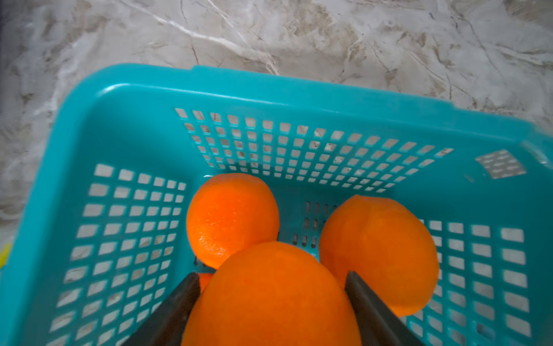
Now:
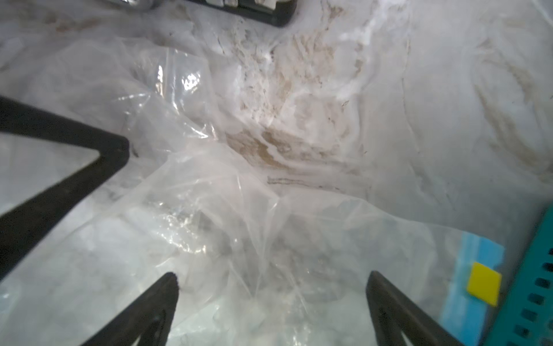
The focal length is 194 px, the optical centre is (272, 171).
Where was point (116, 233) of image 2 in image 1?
out of view
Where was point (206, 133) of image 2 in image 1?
out of view
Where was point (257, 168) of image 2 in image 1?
out of view
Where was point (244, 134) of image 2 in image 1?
out of view
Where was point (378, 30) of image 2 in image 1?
[61, 96]
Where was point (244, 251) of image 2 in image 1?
out of view
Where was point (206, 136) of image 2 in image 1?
out of view
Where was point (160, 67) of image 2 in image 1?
out of view
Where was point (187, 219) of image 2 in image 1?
out of view
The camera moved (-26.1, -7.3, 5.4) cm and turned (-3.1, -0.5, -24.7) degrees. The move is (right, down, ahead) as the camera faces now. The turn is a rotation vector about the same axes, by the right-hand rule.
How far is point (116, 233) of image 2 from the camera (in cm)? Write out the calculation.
Same point in image 1: out of view, so can't triangulate
Estimated depth ≈ 13.0 cm
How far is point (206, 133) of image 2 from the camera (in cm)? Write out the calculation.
Same point in image 1: out of view, so can't triangulate
Estimated depth ≈ 14.0 cm
